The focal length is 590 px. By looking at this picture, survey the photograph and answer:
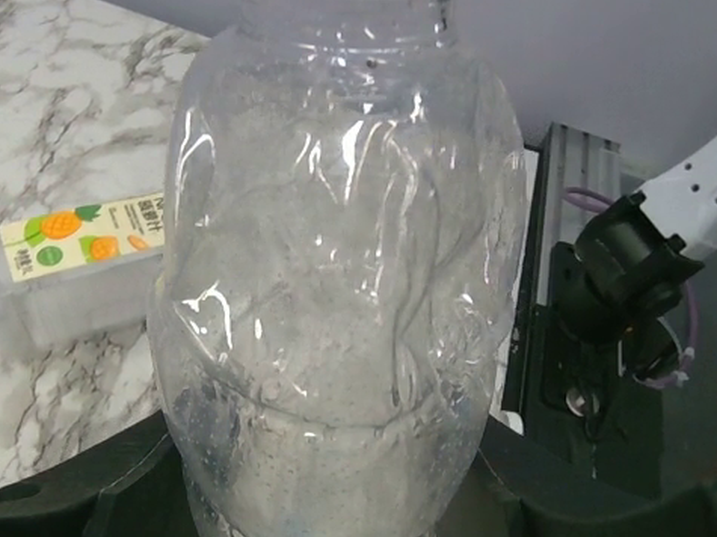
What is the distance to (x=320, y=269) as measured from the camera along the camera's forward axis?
83mm

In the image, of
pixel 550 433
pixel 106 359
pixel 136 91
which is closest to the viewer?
pixel 106 359

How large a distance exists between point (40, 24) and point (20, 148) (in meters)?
0.212

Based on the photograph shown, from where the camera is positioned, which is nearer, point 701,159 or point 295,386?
point 295,386

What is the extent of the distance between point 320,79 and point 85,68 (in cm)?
67.9

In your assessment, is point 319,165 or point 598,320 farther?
point 598,320

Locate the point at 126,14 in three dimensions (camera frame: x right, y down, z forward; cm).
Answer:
(-28.5, -31.1, 74.1)

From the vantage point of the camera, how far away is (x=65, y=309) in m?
0.426

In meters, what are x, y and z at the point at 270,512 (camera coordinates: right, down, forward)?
(-0.012, 0.034, 0.081)

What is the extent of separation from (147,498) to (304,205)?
0.047 m

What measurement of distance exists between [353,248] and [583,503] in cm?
4.4

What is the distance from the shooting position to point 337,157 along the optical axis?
0.084 meters

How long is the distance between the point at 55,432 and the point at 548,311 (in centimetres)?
43.9

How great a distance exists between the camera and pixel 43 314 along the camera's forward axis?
0.418 metres

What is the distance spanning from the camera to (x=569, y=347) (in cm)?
55.0

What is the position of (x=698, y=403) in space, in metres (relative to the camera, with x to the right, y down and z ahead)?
(0.317, 0.126, 0.542)

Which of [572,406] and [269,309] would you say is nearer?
[269,309]

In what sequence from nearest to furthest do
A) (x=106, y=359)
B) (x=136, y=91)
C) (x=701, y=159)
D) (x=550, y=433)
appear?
1. (x=701, y=159)
2. (x=106, y=359)
3. (x=550, y=433)
4. (x=136, y=91)

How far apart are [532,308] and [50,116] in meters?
0.522

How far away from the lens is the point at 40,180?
1.820 feet

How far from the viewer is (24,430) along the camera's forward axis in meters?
0.412

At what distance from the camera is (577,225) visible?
0.664m

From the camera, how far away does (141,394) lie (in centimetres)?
44.6
